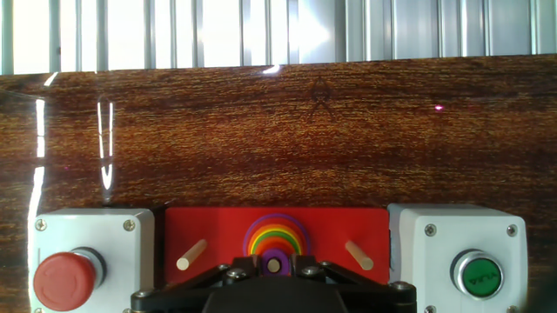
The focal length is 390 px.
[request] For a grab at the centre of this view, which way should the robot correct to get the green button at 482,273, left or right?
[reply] right
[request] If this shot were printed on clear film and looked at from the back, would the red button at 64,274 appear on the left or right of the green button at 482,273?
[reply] right
